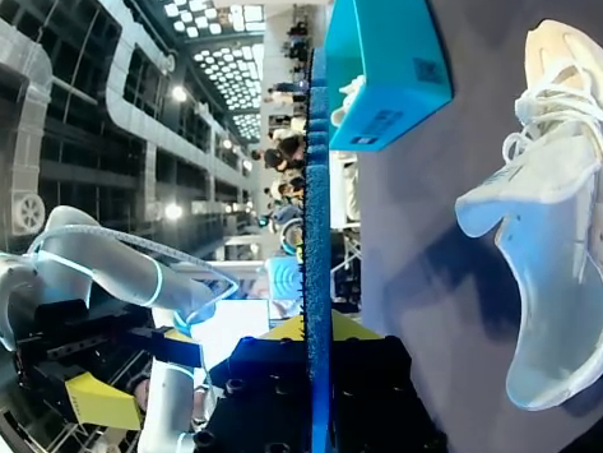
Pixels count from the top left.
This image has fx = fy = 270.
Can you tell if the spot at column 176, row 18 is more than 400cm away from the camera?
yes
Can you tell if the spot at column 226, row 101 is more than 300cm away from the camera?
yes
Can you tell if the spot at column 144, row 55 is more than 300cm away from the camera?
yes
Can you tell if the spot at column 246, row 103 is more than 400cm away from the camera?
yes
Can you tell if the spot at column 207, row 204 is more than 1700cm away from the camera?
no
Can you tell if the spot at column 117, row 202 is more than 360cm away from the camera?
yes
